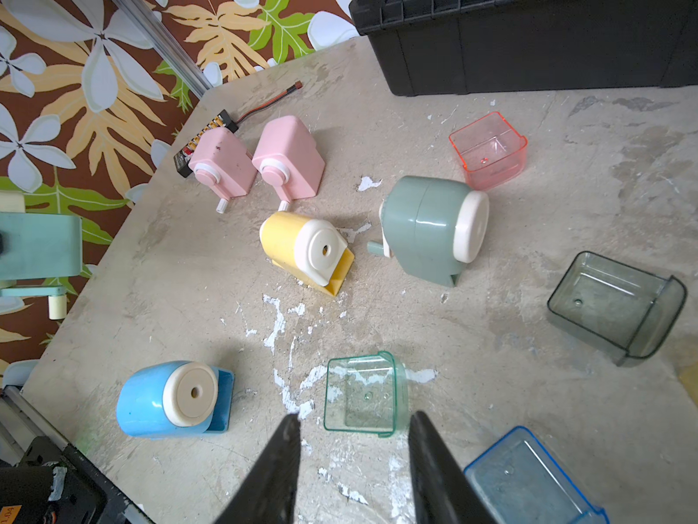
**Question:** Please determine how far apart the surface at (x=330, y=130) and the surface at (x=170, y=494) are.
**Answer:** 457 millimeters.

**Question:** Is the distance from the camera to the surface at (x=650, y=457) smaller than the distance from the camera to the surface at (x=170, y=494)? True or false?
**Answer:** True.

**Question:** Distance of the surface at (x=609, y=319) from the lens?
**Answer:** 204 millimeters.

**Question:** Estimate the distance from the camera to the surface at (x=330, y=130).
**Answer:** 447 millimeters.

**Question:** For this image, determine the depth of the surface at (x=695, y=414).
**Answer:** 168 millimeters.

